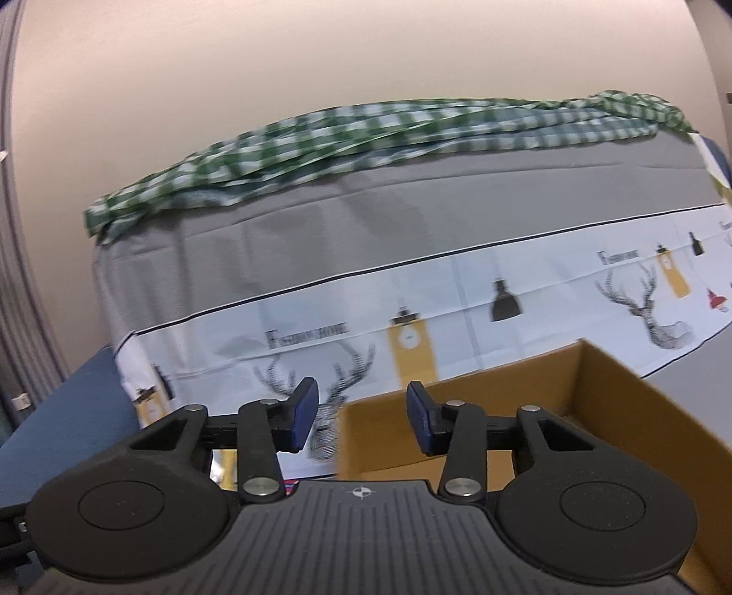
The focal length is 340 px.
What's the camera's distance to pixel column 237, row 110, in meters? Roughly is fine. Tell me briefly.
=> Pixel column 237, row 110 has a depth from the camera of 0.61 meters.
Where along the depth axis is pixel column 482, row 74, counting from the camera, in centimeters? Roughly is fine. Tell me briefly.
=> Pixel column 482, row 74 has a depth from the camera of 64 centimeters.
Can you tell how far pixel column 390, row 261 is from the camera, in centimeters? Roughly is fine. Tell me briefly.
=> Measured from the camera, pixel column 390, row 261 is 52 centimeters away.
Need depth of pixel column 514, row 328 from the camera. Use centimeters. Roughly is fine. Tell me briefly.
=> In camera coordinates, pixel column 514, row 328 has a depth of 51 centimeters.
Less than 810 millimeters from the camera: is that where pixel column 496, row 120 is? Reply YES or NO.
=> YES
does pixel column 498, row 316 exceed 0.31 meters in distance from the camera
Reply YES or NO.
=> YES
